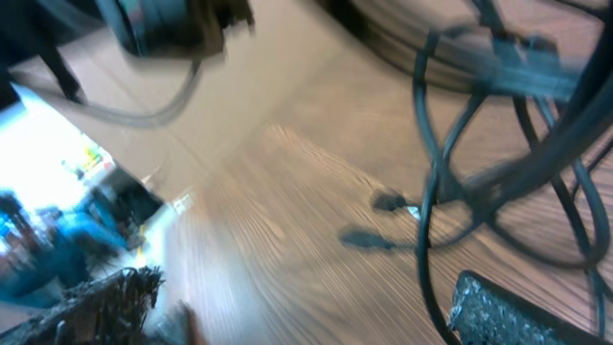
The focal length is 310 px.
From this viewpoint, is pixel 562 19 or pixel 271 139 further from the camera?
pixel 271 139

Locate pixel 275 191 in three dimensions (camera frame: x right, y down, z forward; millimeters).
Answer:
(-57, 41, 626)

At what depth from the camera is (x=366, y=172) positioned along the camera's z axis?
49.7cm

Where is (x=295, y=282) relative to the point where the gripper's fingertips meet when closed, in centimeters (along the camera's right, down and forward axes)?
(-1.1, 11.8, 33.3)

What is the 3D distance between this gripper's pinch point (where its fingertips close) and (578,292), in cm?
26.8

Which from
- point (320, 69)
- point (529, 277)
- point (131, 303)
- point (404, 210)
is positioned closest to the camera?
point (131, 303)

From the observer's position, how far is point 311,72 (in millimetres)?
932

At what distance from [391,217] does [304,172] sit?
242 mm

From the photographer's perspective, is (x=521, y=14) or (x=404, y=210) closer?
(x=404, y=210)

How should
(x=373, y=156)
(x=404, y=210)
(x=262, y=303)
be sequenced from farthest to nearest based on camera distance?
(x=373, y=156), (x=262, y=303), (x=404, y=210)

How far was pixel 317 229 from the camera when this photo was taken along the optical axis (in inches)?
18.67

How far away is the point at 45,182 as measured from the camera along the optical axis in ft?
7.745

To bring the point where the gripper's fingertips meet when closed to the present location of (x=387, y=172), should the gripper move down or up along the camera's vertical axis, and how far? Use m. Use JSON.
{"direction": "up", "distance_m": 0.033}

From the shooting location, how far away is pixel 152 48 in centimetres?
9.7

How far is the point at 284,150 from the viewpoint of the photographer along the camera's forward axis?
2.367 ft

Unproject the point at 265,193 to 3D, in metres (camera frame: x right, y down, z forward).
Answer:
(-0.079, 0.046, 0.647)

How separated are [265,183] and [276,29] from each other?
1.491 feet

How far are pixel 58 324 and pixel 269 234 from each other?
0.487 meters

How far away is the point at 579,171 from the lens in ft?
0.985

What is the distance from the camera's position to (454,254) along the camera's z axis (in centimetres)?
32.1

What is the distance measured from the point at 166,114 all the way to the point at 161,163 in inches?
5.09

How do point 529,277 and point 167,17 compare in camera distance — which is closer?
point 167,17

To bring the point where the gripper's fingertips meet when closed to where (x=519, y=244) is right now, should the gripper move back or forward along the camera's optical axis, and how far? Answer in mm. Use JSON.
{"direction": "forward", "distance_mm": 195}

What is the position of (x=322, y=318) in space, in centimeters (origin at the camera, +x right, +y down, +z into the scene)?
(2.2, 17.3, 36.4)

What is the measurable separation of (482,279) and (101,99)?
2.767 ft

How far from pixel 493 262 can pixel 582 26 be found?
379 millimetres

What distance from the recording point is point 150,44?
96 millimetres
